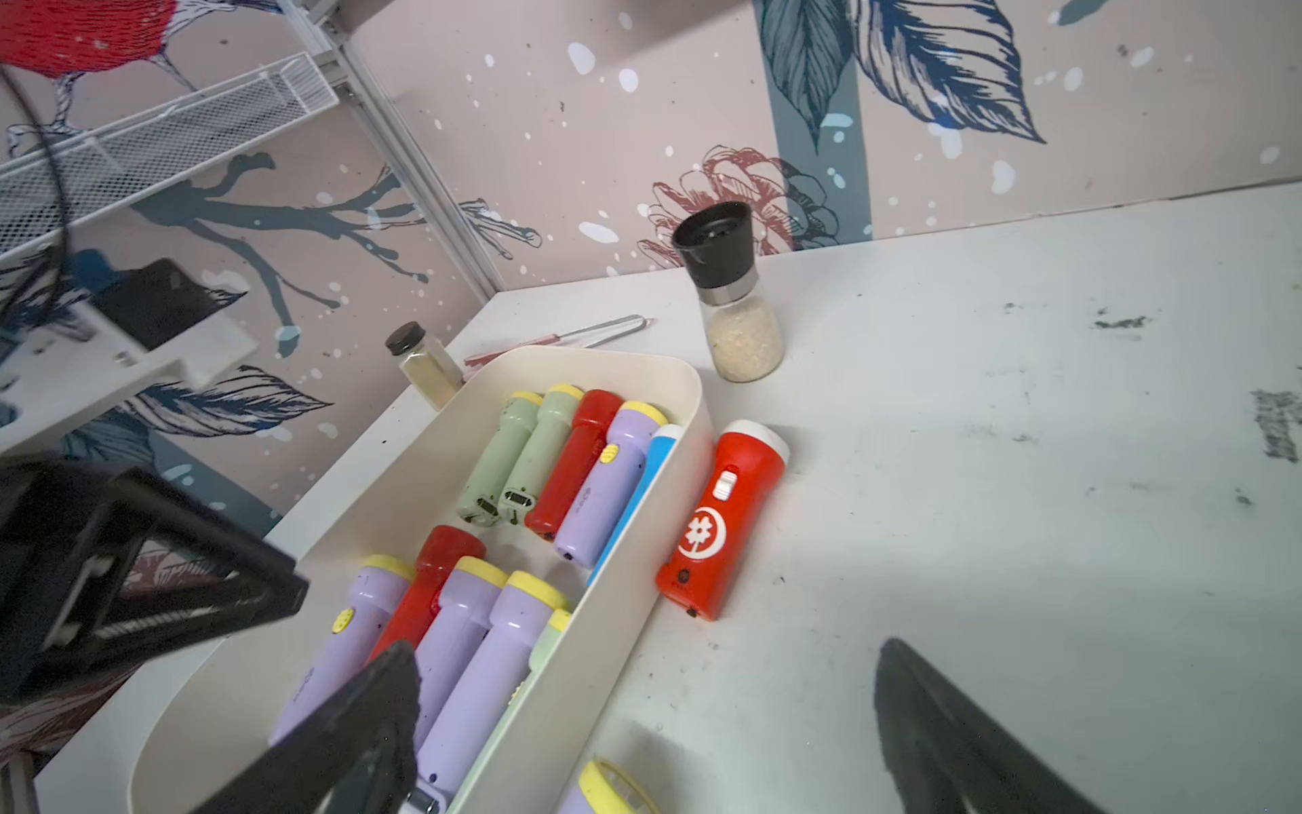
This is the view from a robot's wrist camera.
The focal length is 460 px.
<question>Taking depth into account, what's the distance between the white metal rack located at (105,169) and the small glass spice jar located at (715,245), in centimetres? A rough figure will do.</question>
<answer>60</answer>
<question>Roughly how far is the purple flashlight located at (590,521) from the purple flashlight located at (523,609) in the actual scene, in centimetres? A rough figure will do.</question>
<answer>7</answer>
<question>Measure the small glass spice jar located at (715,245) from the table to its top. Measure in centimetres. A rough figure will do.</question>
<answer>13</answer>
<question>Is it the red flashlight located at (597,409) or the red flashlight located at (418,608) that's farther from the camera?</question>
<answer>red flashlight located at (597,409)</answer>
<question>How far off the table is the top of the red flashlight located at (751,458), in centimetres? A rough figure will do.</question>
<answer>5</answer>
